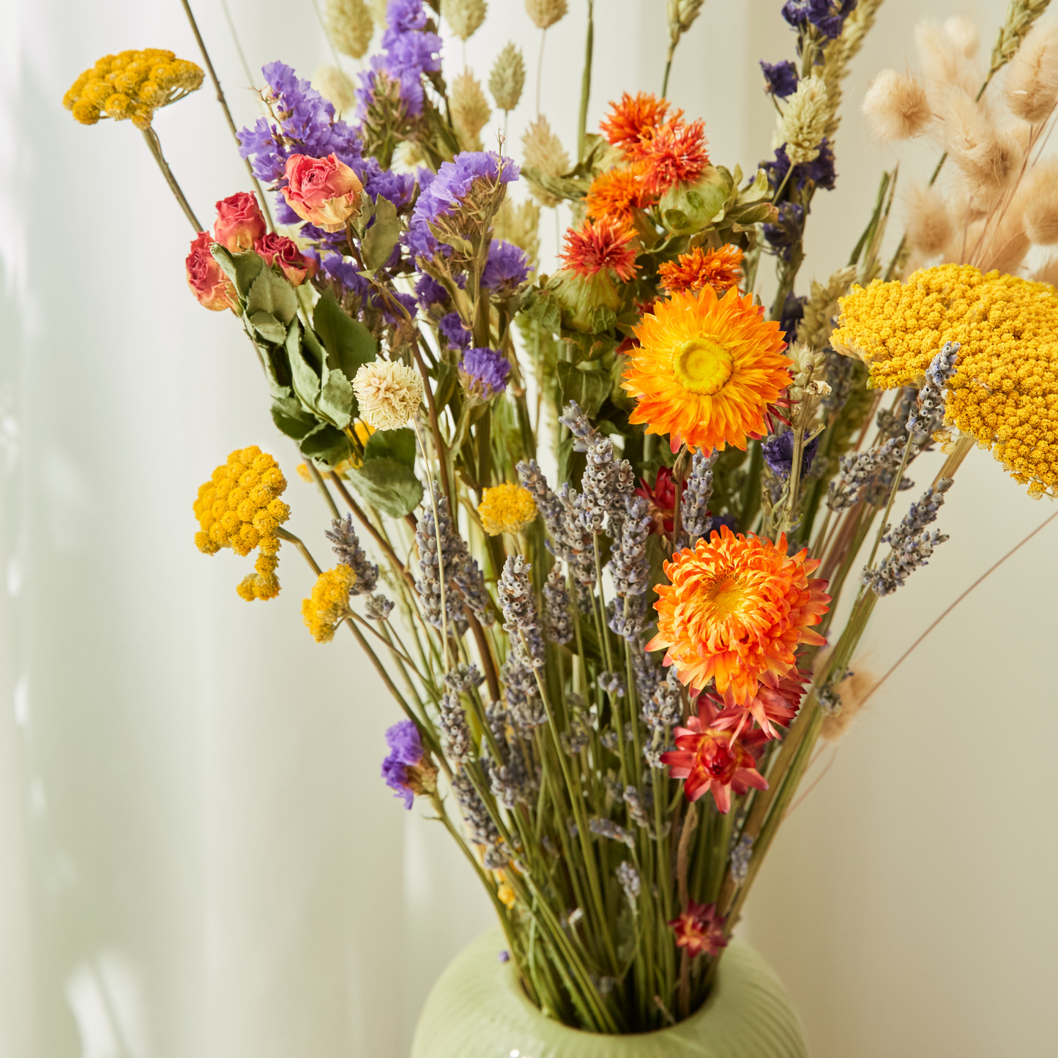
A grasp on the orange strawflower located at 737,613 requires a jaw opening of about 5.8 cm.
